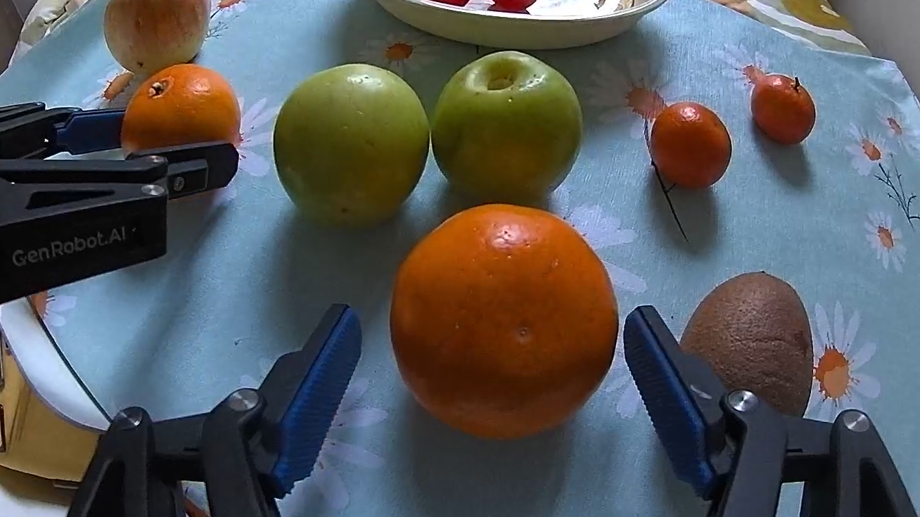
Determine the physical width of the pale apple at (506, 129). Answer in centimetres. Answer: Best guess: 5 cm.
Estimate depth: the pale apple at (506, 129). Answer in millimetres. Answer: Somewhere near 127 mm.
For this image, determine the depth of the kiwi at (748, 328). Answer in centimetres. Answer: It's about 10 cm away.
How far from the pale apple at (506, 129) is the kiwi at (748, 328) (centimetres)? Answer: Straight line: 9 cm.
